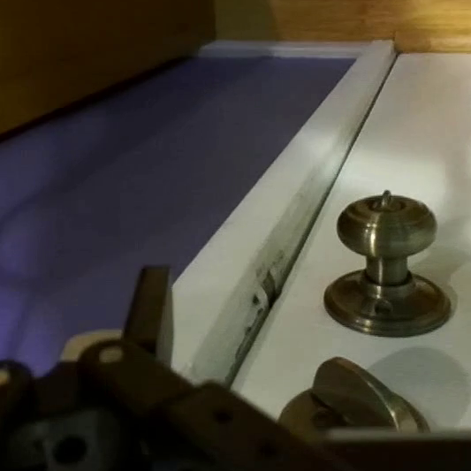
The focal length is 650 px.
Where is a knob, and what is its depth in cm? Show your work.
Pixel: (385, 300)
Opposite edges: (369, 197), (393, 336)
Apparent span = √((393 - 369)² + (336 - 197)²) = 141 px
Real span ≈ 7.3 cm
Depth = focal length · real span / apparent span = 650 · 7.3 / 141 = 33.7 cm
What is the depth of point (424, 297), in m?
0.350
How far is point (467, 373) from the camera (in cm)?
30.3
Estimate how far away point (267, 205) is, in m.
0.460
